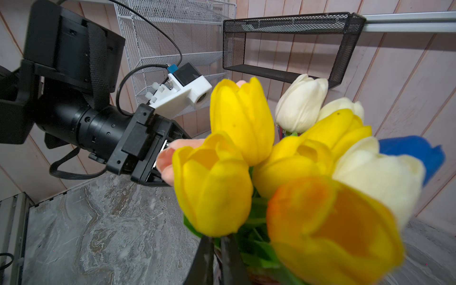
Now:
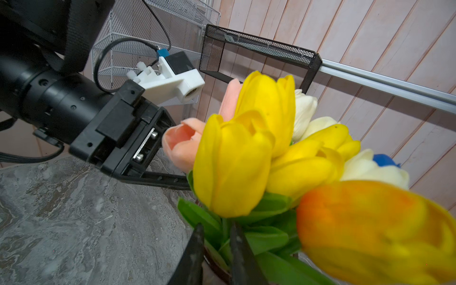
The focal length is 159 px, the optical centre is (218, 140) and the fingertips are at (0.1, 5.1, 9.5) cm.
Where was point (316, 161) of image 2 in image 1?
[294, 160]
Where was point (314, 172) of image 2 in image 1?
[294, 171]
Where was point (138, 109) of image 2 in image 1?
[154, 125]
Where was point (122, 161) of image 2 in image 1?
[145, 170]
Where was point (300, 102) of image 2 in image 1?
[303, 90]
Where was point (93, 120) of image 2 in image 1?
[119, 142]
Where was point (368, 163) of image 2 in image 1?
[364, 154]
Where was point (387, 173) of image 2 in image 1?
[383, 164]
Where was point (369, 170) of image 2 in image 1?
[365, 163]
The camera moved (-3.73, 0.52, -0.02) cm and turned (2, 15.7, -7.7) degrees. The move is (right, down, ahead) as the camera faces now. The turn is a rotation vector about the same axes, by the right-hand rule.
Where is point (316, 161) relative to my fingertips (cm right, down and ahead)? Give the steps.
In image 1: (294, 160)
Lens distortion: small
With the camera's turn undone = (294, 160) rotated by (-2, -15.7, 7.7) degrees = (243, 170)
Shift in x = 243 - 316 = -73 px
Pixels from centre = 243 - 218 = 25 px
Depth = (focal length * move right - pixels from centre * move ahead) / shift = (159 * (-3.73) - 25 * (-0.02)) / (-73) = (-593.07 - (-0.5)) / (-73) = -592.57 / (-73) = 8.1 cm
Right of the camera = (x - centre x) * depth / focal length = (316 - 218) * 8.1 / 159 = 5.0 cm
Down from the camera = (y - centre y) * depth / focal length = (161 - 140) * 8.1 / 159 = 1.1 cm
Offset = (right, down, depth) - fingertips = (5.0, 1.1, 8.1) - (0.1, 5.1, 9.5) = (4.9, -4.0, -1.4) cm
Between the fingers? no
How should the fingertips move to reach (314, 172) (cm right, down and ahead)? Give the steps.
In image 1: (294, 171)
Lens distortion: small
With the camera's turn undone = (294, 171) rotated by (-2, -15.7, 7.7) degrees = (241, 180)
Shift in x = 241 - 314 = -73 px
Pixels from centre = 241 - 218 = 23 px
Depth = (focal length * move right - pixels from centre * move ahead) / shift = (159 * (-3.73) - 23 * (-0.02)) / (-73) = (-593.07 - (-0.46)) / (-73) = -592.61 / (-73) = 8.1 cm
Right of the camera = (x - centre x) * depth / focal length = (314 - 218) * 8.1 / 159 = 4.9 cm
Down from the camera = (y - centre y) * depth / focal length = (172 - 140) * 8.1 / 159 = 1.6 cm
Offset = (right, down, depth) - fingertips = (4.9, 1.6, 8.1) - (0.1, 5.1, 9.5) = (4.8, -3.5, -1.4) cm
Between the fingers? no
